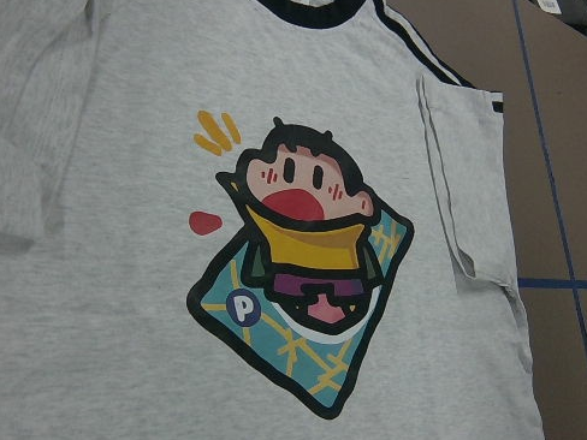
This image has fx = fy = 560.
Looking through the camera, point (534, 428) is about 52.3 cm away.
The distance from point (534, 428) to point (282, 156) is 35.4 cm.
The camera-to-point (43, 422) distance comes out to 27.6 cm.
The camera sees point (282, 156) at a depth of 41.5 cm.
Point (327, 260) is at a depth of 41.8 cm.
